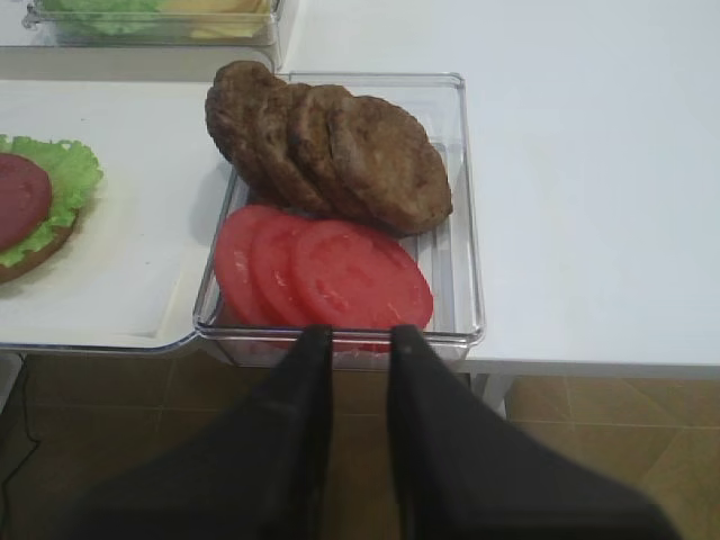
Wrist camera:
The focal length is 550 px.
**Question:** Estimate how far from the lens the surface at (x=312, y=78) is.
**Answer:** I'd say 43.4 centimeters.

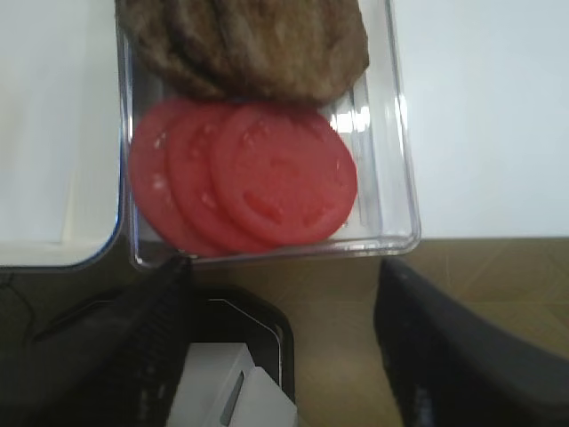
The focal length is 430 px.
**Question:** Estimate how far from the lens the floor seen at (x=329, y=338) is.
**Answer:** I'd say 69.8 centimeters.

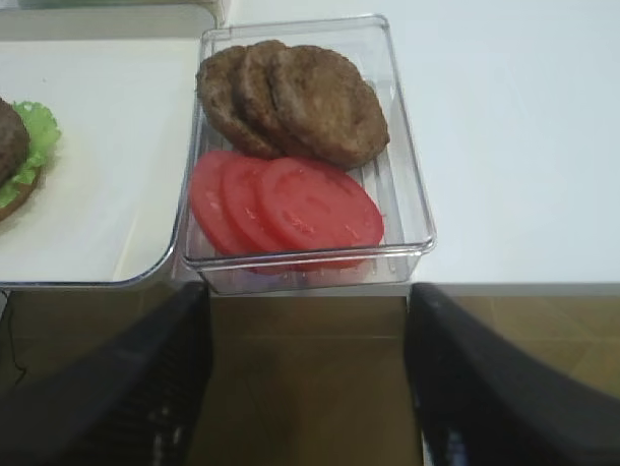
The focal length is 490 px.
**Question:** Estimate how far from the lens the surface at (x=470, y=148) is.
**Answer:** I'd say 35.1 centimeters.

